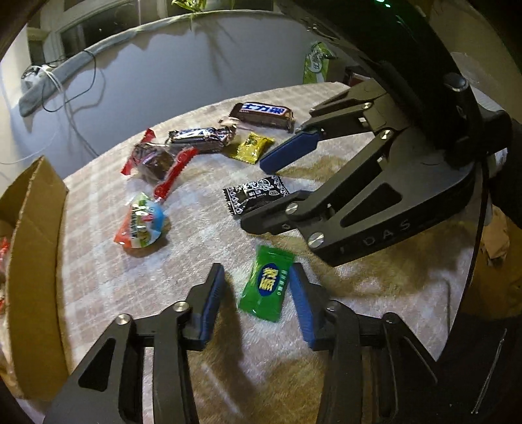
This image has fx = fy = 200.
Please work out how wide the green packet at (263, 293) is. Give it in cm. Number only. 2.2
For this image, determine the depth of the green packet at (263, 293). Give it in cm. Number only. 11.1
